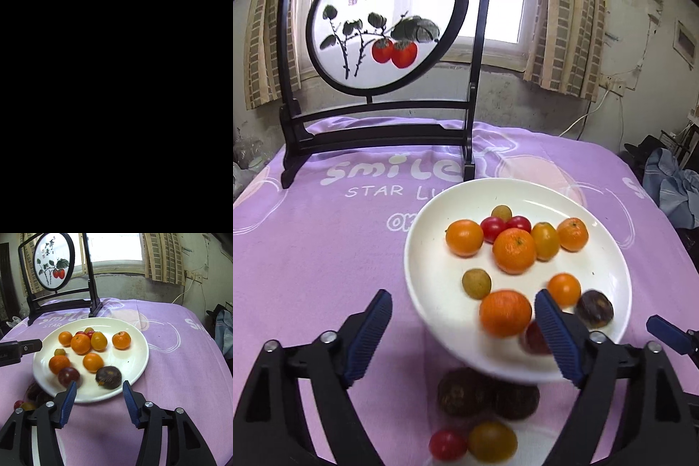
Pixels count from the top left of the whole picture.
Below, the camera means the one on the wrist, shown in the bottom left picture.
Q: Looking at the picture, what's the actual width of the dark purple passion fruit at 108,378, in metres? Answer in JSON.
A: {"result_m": 0.042}
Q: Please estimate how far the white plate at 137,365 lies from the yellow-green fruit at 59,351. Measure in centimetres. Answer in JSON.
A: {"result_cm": 16.5}
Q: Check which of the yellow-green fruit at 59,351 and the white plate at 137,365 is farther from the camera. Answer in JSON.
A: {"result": "yellow-green fruit"}
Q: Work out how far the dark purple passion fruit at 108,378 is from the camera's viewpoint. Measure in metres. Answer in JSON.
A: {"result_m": 0.168}
